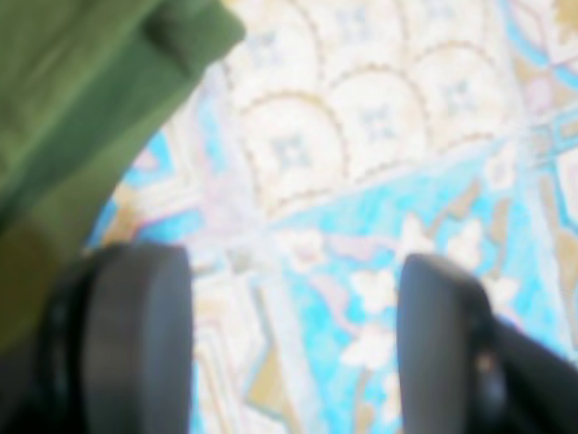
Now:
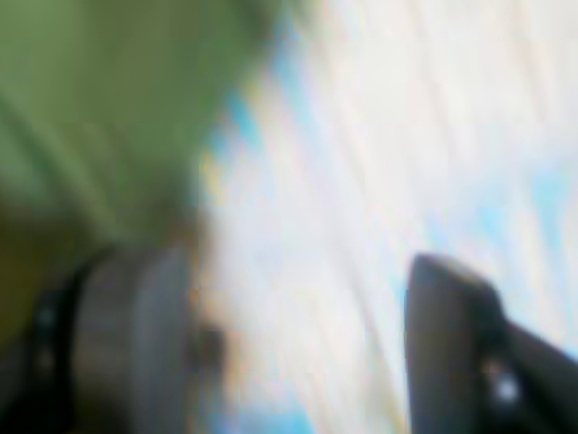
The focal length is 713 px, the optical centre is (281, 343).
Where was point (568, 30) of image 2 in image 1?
[449, 61]
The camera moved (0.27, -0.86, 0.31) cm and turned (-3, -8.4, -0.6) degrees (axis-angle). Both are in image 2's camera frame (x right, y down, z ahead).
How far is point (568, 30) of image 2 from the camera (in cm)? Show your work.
In image 1: (449, 61)
Lens distortion: small
Corrected for the turn = (449, 61) rotated by (3, 8.4, 0.6) degrees = (573, 4)
Shift in y = 4 − 30 = -26 px
Pixels from centre = 4 − 343 = -339 px
Depth = (focal length × move down − pixels from centre × move ahead) ÷ shift = (713 × (-0.86) − (-339) × 0.31) ÷ (-26) = (-613.18 − (-105.09)) ÷ (-26) = -508.09 ÷ (-26) = 19.5 cm
